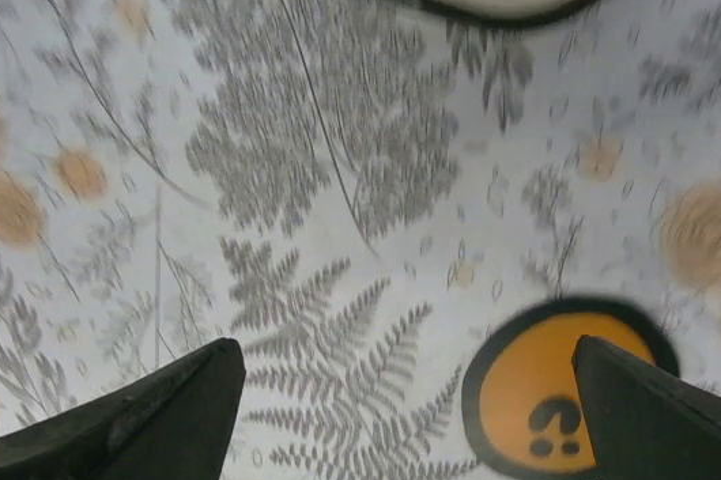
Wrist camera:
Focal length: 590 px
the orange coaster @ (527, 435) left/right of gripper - Right.
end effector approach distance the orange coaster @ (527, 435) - 26 mm.
